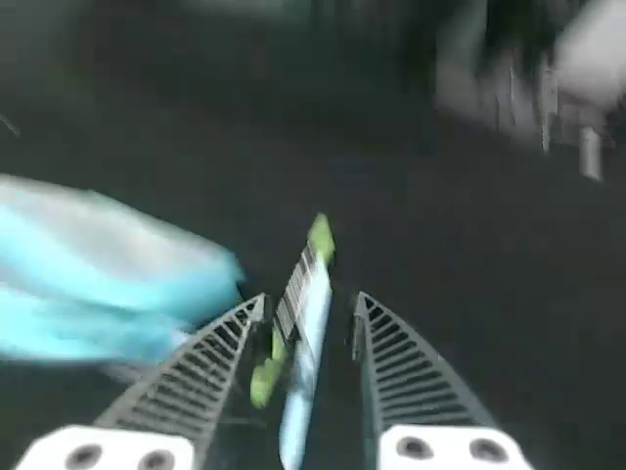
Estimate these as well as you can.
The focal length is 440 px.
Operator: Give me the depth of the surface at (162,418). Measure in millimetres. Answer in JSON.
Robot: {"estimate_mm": 82}
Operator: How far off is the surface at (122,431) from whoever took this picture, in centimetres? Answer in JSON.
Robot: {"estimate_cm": 8}
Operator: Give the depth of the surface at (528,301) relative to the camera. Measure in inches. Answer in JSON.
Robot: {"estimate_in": 13}
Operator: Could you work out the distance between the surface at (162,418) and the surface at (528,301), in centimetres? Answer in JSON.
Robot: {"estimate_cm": 31}
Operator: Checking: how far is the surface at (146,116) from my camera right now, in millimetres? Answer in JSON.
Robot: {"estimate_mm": 354}
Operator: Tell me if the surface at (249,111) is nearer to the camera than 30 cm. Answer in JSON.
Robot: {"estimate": false}
